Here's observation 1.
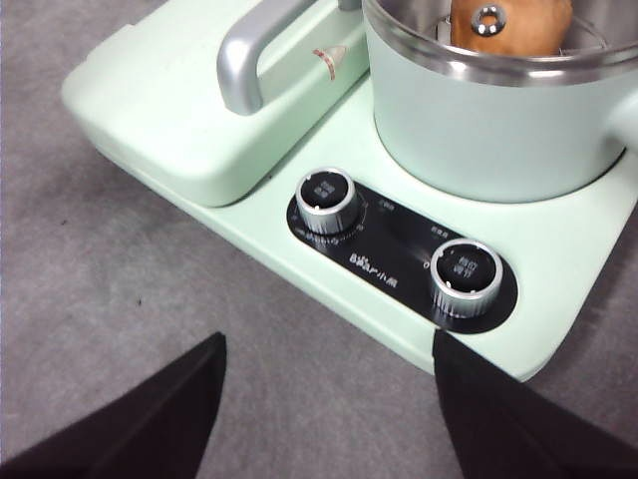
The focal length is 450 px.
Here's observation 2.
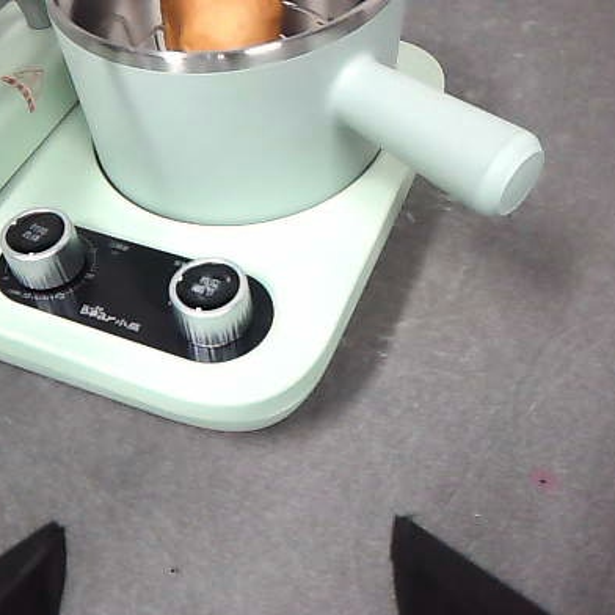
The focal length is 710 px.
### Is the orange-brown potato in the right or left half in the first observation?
Right

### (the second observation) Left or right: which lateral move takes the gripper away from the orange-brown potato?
Right

